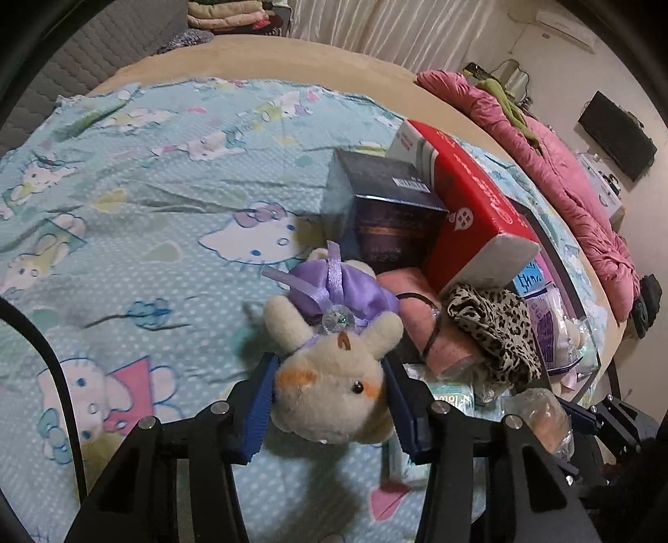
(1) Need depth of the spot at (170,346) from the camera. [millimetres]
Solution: 118 millimetres
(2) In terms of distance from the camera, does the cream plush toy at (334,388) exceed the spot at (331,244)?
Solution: no
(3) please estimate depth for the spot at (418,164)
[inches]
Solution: 7.8 inches
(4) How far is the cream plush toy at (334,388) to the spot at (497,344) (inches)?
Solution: 4.2 inches
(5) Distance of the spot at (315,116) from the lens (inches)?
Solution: 12.8 inches
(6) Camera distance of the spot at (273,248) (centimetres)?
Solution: 18.3 centimetres
